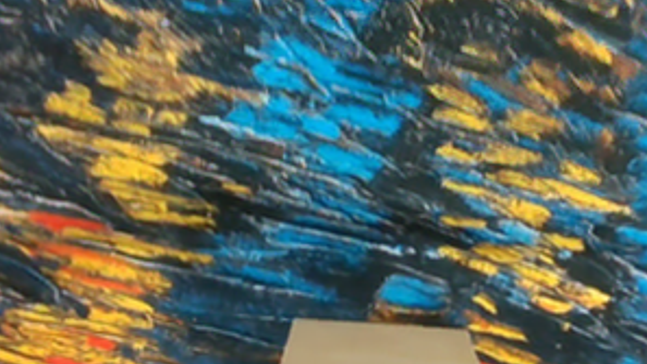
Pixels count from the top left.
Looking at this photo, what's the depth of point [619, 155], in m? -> about 0.335 metres
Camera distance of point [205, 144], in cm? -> about 34.2 centimetres
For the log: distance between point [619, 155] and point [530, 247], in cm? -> about 4.4 centimetres
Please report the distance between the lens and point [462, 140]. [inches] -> about 13.3 inches
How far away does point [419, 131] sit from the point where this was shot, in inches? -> about 13.3 inches
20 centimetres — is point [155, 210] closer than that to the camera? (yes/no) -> no
